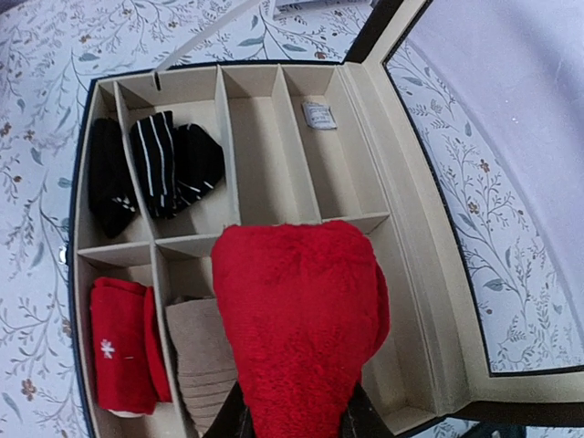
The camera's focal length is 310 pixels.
**Who is nearer to the camera, the spot at (x=223, y=286) or the spot at (x=383, y=402)?**
The spot at (x=223, y=286) is the nearer one.

**Length of the straight line joining the spot at (x=102, y=216) and the spot at (x=57, y=241)? No need to be exact.**
Roughly 0.06m in a straight line.

**Distance, the spot at (x=298, y=391) to the spot at (x=469, y=359)? No need to be exact.**
That's roughly 0.19m.

